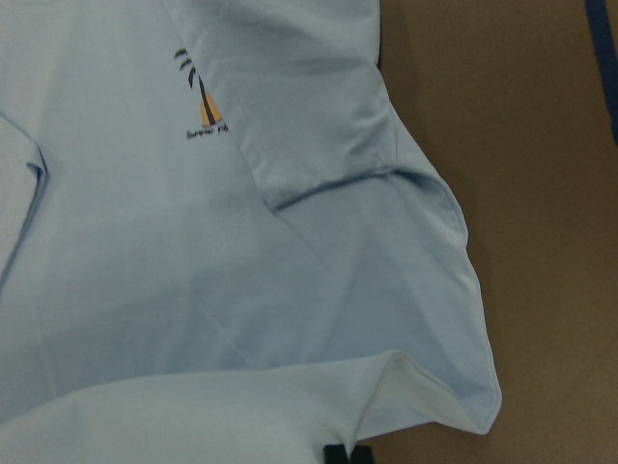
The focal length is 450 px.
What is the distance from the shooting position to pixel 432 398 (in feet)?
0.79

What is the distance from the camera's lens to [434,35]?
0.28 m

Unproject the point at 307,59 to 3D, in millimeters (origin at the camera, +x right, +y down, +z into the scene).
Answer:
(-2, -115, 301)

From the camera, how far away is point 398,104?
0.944 ft

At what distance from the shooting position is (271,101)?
311mm

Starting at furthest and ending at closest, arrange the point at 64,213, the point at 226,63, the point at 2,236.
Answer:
1. the point at 2,236
2. the point at 64,213
3. the point at 226,63

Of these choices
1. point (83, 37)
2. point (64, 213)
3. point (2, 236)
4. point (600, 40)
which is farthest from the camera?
point (2, 236)

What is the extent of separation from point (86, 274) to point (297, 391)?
0.860 ft

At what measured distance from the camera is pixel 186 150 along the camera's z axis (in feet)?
1.10

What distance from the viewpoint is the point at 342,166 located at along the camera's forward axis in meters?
0.30

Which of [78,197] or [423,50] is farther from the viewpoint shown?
[78,197]

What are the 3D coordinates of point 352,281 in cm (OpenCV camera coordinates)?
(3.0, 3.5, 30.9)

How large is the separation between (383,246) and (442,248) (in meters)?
0.04

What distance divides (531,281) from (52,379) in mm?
403

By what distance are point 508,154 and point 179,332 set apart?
10.70 inches

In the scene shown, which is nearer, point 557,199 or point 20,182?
point 557,199

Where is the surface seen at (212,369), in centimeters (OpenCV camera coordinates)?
(-7.6, 10.9, 35.0)

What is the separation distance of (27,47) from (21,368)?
28.6 centimetres

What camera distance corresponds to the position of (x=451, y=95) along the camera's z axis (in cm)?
27.8

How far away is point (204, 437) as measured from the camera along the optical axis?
202mm

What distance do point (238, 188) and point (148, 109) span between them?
0.10 m

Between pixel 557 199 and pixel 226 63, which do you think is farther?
pixel 226 63

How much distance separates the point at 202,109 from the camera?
1.075ft
